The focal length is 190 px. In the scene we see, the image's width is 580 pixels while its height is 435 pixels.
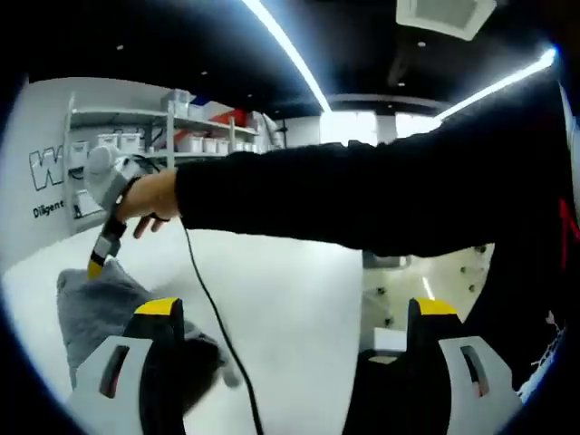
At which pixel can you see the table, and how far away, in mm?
(290, 299), 248 mm

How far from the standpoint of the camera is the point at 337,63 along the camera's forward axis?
2628 mm

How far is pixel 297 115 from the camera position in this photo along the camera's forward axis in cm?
555.1

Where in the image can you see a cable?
(218,320)

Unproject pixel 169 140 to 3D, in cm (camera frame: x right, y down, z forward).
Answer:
(-164.9, -103.4, 203.9)

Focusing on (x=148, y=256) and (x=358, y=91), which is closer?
(x=148, y=256)

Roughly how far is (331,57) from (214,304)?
3.705 metres

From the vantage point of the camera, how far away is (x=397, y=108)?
449.8cm

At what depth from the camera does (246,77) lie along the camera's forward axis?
286.0cm

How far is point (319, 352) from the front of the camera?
0.156 meters

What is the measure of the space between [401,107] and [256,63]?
14.245 ft

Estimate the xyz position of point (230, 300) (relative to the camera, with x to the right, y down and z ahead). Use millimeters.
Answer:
(-87, 116, 242)

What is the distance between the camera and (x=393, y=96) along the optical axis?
3.772 metres

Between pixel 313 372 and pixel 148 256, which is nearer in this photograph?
pixel 313 372

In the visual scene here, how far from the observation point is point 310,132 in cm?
563.0

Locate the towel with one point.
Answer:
(95, 304)

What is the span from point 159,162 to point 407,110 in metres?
6.413

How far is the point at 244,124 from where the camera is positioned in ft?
15.527

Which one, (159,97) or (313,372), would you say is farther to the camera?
(159,97)

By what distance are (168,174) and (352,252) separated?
1.164 ft
